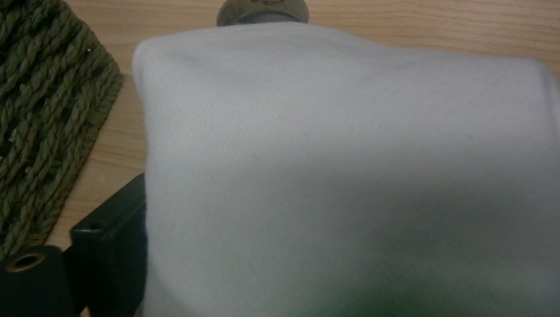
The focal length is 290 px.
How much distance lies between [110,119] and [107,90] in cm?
1.4

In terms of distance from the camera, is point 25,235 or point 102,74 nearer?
point 25,235

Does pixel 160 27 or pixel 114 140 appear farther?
pixel 160 27

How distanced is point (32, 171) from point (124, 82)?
60 millimetres

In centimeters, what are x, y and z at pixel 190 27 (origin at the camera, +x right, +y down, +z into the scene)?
(-4.9, -7.2, 15.6)

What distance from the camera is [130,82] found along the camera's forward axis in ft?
0.47

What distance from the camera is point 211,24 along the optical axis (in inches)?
6.16

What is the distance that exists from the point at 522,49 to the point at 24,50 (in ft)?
0.68

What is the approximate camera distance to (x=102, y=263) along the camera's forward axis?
0.06m

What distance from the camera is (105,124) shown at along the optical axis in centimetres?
13.6

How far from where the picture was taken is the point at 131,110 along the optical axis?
13.8cm

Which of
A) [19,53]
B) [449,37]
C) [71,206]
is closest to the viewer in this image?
[19,53]

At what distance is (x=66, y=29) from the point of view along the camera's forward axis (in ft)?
0.36

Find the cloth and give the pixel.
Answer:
(344,172)

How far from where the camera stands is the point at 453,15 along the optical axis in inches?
5.80

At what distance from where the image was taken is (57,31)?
10.6cm

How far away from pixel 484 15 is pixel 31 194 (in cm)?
21.9

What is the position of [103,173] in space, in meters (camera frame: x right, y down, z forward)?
(-0.078, 0.007, 0.126)
